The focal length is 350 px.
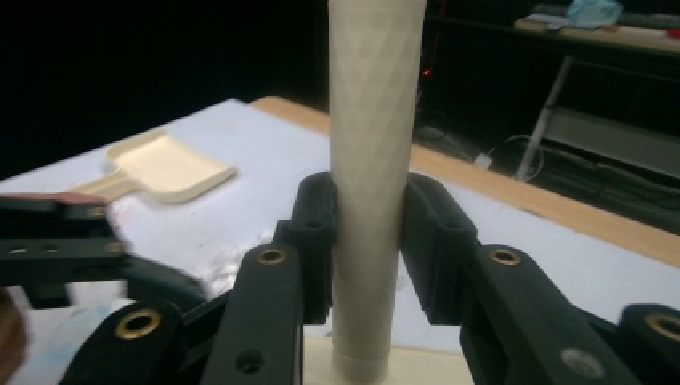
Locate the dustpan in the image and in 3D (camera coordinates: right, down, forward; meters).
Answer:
(164, 169), at (-0.236, -0.031, 0.469)

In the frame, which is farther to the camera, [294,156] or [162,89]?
[162,89]

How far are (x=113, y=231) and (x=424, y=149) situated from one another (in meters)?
0.476

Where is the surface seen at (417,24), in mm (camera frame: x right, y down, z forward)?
(18, -38, 79)

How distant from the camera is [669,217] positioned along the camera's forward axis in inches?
53.24

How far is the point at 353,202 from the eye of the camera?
0.092 meters

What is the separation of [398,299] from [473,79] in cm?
167.3

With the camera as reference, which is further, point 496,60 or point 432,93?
point 432,93

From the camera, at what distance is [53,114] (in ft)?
2.645

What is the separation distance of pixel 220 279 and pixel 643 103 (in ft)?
5.305

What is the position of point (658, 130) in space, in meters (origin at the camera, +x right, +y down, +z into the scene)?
(1.189, -0.229, 1.291)

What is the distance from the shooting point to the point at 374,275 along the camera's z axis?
10.0cm

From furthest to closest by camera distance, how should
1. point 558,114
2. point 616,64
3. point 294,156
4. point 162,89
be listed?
point 558,114, point 616,64, point 162,89, point 294,156

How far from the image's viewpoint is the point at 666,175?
136.0 centimetres

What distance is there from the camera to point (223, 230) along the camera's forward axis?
1.245 ft

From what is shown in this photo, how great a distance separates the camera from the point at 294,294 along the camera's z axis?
6.2cm

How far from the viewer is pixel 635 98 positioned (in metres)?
1.289

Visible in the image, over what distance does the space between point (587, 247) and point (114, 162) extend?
57.7 centimetres
